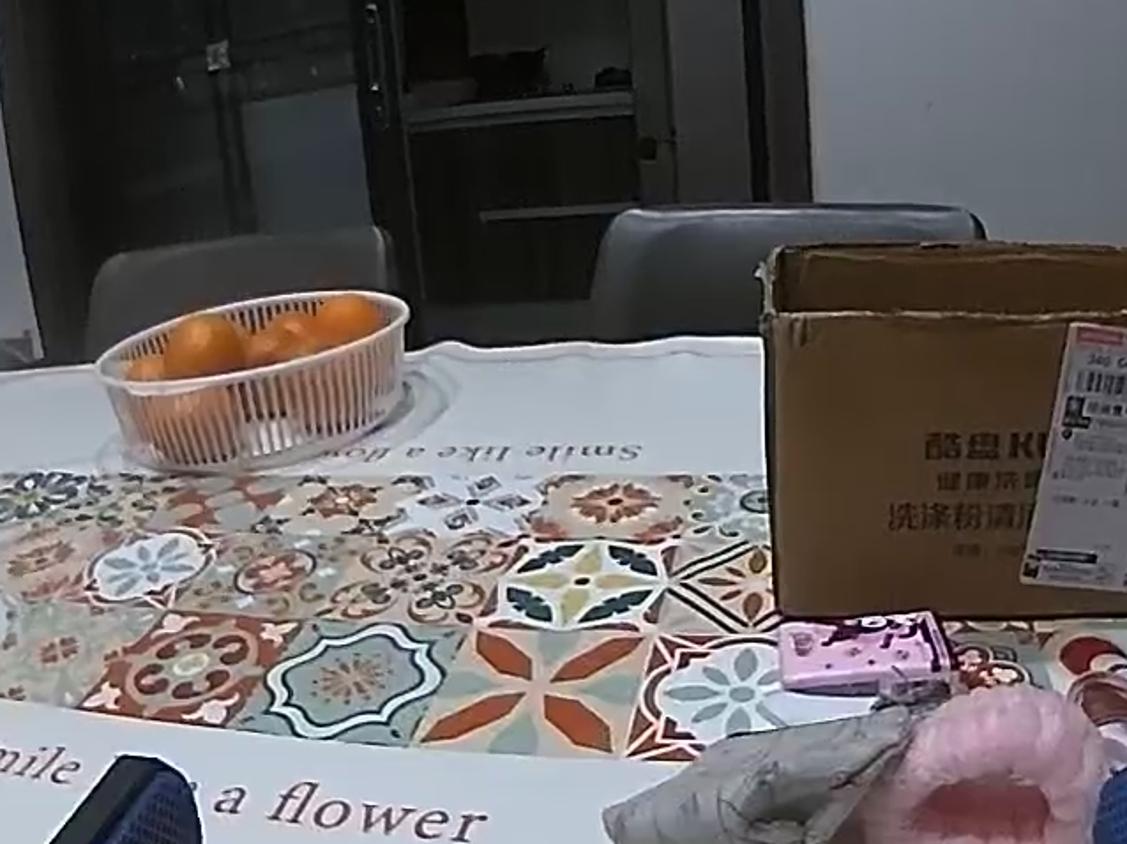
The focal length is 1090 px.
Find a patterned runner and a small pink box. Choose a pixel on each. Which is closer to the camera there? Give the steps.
Patterned runner: pixel (574, 615), depth ≈ 53.1 cm
Small pink box: pixel (869, 655), depth ≈ 42.6 cm
Compare the depths: 42.6 < 53.1
Answer: small pink box
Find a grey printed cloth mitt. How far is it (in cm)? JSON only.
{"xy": [762, 798], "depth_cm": 31.3}
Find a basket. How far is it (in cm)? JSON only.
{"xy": [262, 415], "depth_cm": 73.5}
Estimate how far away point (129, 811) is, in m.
0.096
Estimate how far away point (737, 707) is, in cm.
45.1
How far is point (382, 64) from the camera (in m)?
1.787
